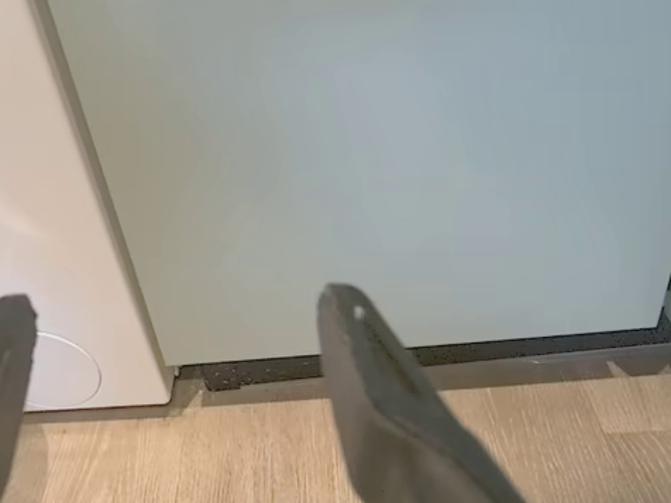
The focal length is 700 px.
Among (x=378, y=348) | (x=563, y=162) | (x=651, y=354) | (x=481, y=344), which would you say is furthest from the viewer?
(x=651, y=354)

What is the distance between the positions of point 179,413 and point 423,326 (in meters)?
0.26

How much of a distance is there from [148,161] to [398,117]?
0.18 m

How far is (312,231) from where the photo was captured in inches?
21.27

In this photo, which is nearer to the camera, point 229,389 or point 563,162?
point 563,162

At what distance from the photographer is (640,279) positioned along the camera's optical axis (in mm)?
607

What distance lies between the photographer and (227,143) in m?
0.48

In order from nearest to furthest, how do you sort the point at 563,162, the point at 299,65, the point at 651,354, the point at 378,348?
the point at 378,348, the point at 299,65, the point at 563,162, the point at 651,354

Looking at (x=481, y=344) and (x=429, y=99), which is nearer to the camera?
(x=429, y=99)

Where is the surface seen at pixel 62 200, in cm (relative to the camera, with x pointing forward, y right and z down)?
(49.6, -20.8, -3.8)

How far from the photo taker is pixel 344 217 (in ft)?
1.75

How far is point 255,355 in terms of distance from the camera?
0.63 metres

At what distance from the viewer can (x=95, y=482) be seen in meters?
0.63

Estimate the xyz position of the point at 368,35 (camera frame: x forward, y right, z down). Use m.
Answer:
(0.444, 0.020, -0.137)

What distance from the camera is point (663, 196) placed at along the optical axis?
0.55 meters

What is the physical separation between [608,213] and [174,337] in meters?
0.36

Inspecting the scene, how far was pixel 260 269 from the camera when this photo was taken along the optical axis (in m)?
0.56

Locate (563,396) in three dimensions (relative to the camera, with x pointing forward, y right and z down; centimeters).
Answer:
(70.4, 20.7, 13.5)

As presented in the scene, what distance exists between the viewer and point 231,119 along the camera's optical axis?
469 mm

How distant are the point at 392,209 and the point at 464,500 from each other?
0.47 meters

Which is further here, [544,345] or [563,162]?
[544,345]

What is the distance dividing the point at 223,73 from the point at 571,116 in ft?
0.78

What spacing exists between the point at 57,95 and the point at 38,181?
0.256ft
